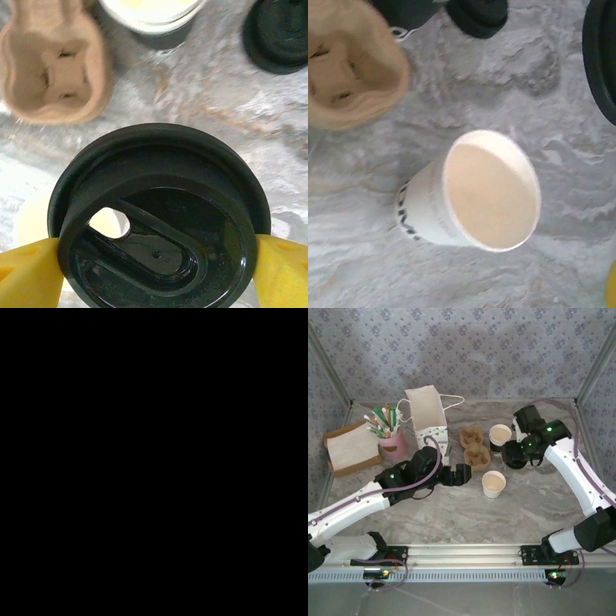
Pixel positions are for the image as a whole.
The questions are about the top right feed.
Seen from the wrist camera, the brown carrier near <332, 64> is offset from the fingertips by 9 cm to the left.
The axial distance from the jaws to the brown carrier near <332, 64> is 25 cm.
